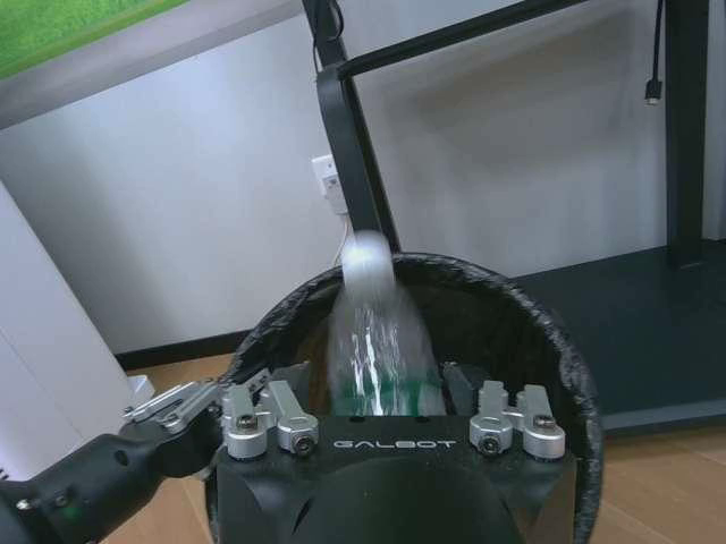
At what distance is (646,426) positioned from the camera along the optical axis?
0.56 metres

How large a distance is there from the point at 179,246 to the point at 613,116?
964 mm

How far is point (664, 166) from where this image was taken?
834 mm

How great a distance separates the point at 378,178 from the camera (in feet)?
2.59

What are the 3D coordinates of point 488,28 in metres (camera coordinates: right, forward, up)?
(0.157, 0.526, 0.295)

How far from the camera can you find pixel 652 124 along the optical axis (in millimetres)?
804

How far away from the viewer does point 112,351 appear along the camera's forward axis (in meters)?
1.26

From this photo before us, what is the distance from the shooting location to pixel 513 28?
763 millimetres

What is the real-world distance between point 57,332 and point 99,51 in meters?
0.56

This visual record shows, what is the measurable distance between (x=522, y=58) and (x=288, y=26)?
1.409 feet

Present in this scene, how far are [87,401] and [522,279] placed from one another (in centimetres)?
89.7

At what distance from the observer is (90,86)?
918 mm

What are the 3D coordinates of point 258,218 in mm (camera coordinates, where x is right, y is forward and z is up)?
(-225, 1005, 128)

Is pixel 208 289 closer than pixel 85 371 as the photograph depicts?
No

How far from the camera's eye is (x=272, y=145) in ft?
3.03

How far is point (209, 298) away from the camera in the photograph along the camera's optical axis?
1129 millimetres

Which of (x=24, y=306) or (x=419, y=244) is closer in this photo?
(x=24, y=306)

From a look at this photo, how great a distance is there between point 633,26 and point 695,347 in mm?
537

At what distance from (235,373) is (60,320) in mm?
700

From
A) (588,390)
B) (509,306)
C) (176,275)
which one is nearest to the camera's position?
(588,390)

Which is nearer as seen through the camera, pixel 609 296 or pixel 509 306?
pixel 509 306

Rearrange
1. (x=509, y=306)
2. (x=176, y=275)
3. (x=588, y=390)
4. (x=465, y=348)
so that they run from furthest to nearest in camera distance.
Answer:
(x=176, y=275)
(x=465, y=348)
(x=509, y=306)
(x=588, y=390)

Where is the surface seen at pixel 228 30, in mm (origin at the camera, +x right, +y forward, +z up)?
(-243, 831, 464)
